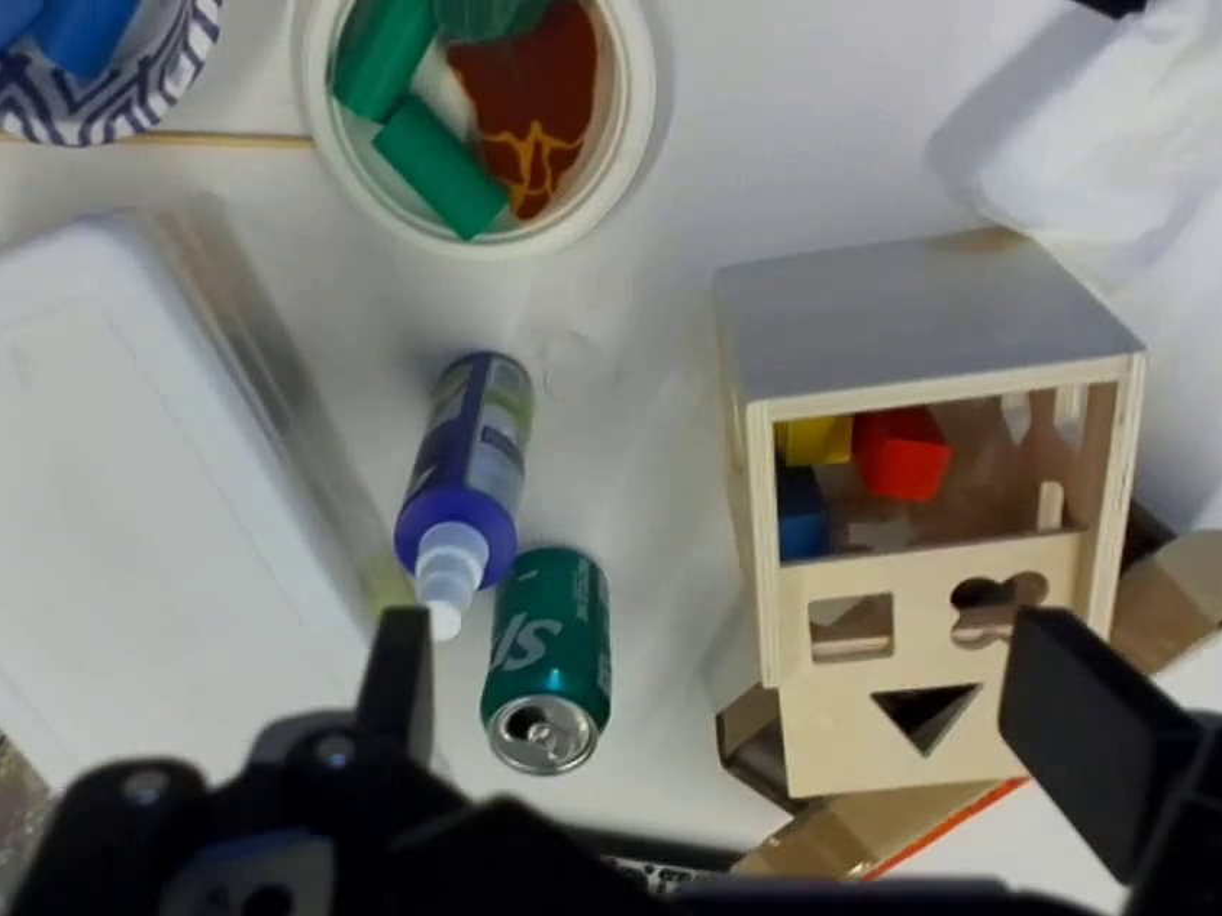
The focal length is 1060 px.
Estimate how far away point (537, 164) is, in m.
0.47
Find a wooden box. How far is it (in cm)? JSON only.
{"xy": [948, 323], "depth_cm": 41.8}
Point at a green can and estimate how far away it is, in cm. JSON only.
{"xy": [548, 664], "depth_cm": 51.5}
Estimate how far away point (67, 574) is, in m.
0.47
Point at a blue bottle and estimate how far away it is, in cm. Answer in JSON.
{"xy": [452, 538], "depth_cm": 41.9}
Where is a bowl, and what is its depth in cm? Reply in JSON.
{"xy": [47, 106], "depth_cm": 46.1}
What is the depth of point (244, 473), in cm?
43.2
